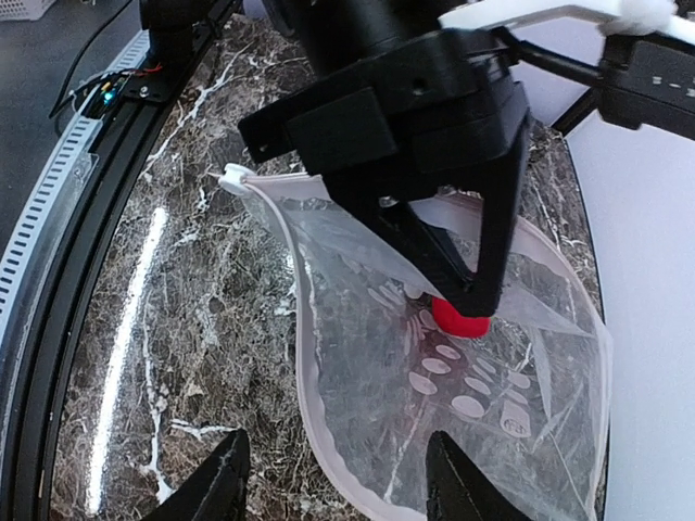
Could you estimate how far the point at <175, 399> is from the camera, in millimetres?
304
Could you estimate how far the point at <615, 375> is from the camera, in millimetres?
475
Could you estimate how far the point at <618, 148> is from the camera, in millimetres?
555
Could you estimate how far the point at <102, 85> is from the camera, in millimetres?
404
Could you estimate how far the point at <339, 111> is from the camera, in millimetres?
74
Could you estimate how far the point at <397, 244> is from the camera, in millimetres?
131
